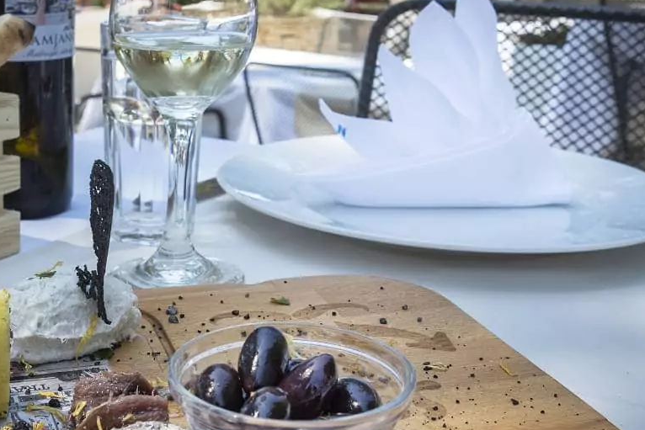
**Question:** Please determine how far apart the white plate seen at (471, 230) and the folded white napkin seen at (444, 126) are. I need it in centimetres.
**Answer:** Estimated: 9.4cm.

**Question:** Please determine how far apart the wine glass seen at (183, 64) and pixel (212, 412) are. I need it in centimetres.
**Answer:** Estimated: 31.0cm.

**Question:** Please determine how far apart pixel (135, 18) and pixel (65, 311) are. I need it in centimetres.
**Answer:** Estimated: 20.9cm.

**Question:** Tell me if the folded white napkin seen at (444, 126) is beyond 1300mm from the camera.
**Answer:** No.

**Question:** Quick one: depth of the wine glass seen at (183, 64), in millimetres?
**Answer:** Roughly 869mm.

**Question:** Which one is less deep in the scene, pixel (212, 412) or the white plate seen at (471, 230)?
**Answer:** That's pixel (212, 412).

